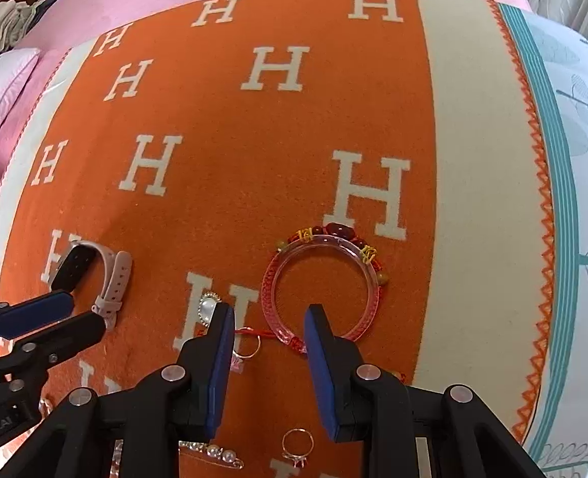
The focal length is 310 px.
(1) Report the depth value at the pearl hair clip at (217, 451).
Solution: Around 14.2 centimetres.
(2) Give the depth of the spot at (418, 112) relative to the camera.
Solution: Around 17.0 centimetres.
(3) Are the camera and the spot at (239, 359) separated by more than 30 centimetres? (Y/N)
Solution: N.
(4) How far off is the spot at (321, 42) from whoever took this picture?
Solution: Around 19.9 centimetres.
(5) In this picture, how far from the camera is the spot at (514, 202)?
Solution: Around 14.6 centimetres.
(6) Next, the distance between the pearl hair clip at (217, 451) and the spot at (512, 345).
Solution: Around 17.1 centimetres.
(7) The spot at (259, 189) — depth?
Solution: Around 17.8 centimetres.
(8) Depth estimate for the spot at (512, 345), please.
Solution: Around 12.8 centimetres.
